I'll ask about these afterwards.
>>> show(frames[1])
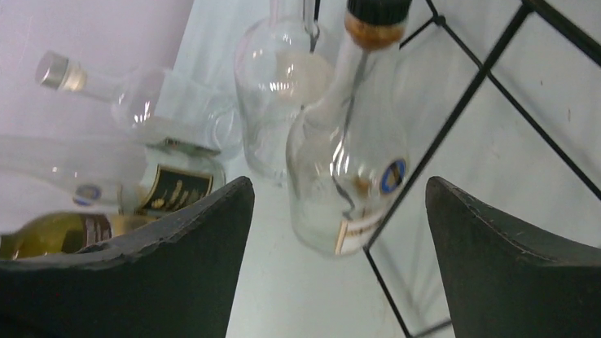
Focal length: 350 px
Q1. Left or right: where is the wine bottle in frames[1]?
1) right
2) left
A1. 2

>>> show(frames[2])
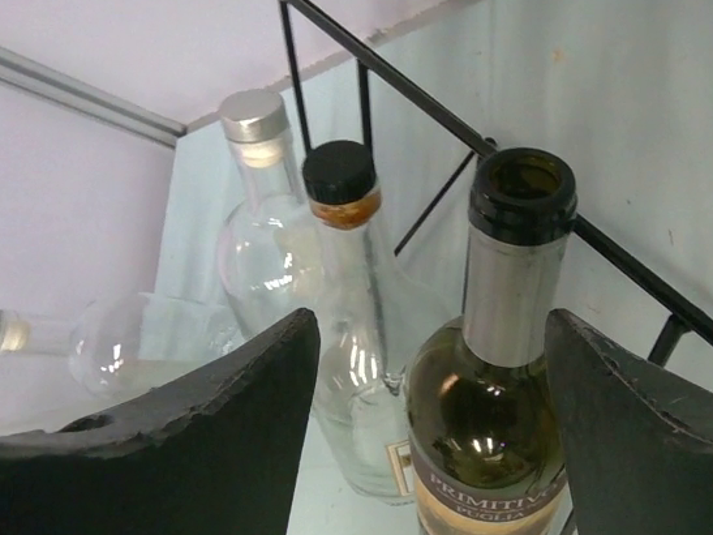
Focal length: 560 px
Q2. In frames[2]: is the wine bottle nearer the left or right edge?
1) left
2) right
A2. 2

